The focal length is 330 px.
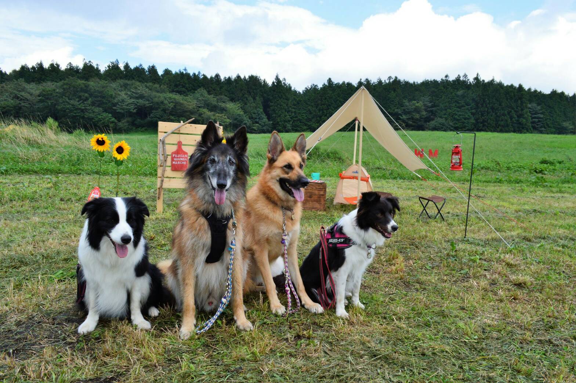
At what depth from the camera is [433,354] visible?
9.16 ft

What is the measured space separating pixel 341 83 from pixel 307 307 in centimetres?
4321

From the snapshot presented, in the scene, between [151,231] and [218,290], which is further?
[151,231]

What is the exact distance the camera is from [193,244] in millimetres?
3088

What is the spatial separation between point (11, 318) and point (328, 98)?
133ft

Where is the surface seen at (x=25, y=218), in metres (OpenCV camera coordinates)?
(-5.26, 0.54, 6.59)

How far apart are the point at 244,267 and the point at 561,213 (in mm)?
9412

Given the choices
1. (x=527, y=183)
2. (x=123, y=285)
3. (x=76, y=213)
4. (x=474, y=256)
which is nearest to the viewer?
(x=123, y=285)

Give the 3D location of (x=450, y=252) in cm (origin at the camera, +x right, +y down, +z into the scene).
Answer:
(272, 103, 552)

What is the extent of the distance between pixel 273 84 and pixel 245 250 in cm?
4856

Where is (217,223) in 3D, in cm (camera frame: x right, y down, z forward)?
(-68, 31, 314)

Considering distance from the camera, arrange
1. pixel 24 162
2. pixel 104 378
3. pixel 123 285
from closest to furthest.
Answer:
pixel 104 378
pixel 123 285
pixel 24 162

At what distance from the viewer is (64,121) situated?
114ft

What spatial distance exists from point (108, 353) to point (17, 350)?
30.1 inches

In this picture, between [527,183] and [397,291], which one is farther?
[527,183]

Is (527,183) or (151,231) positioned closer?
(151,231)

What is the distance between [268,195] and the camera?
380 cm

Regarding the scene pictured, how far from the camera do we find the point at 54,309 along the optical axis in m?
3.32

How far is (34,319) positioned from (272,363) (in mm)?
2365

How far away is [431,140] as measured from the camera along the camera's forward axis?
100 ft

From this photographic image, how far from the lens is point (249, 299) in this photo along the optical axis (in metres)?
3.83

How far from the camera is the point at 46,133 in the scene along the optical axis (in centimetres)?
1555

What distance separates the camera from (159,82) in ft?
158
